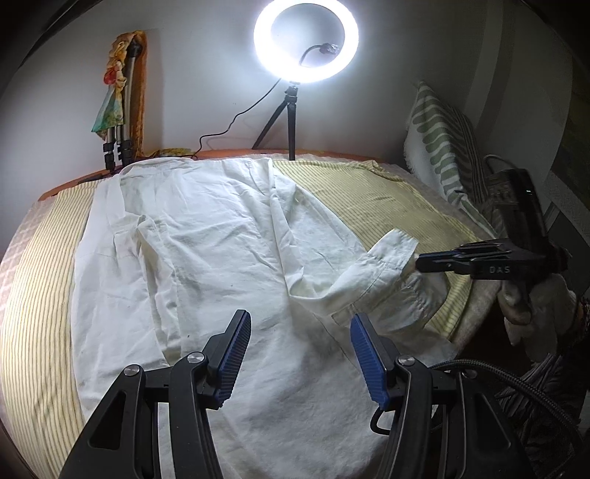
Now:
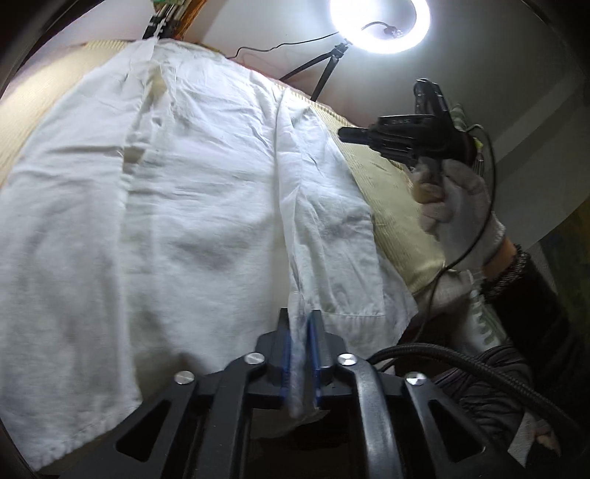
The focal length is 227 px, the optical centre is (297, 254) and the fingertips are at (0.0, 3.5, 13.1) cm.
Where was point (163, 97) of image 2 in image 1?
[161, 266]
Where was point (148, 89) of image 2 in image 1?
[142, 259]
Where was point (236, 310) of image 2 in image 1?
[307, 438]
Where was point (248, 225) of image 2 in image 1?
[292, 373]
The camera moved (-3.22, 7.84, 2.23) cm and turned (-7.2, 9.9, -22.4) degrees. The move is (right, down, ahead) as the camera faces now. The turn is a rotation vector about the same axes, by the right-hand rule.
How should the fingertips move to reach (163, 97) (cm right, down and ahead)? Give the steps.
Match in image 1: (161, 266)
Lens distortion: too large to triangulate
Estimated depth ~ 14.8 cm
Right of the camera ~ -12.7 cm
Down from the camera ~ -15.0 cm
From the fingertips = (right, down, depth) - fingertips = (-12.7, -15.0, 14.8) - (0.0, 3.5, 13.1) = (-12.7, -18.5, 1.7) cm
Between the fingers? no
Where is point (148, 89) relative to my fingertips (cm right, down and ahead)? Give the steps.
Match in image 1: (142, 259)
Lens distortion: too large to triangulate
Estimated depth ~ 14.1 cm
Right of the camera ~ -14.7 cm
Down from the camera ~ -16.3 cm
From the fingertips = (right, down, depth) - fingertips = (-14.7, -16.3, 14.1) - (0.0, 3.5, 13.1) = (-14.7, -19.8, 1.0) cm
Between the fingers? no
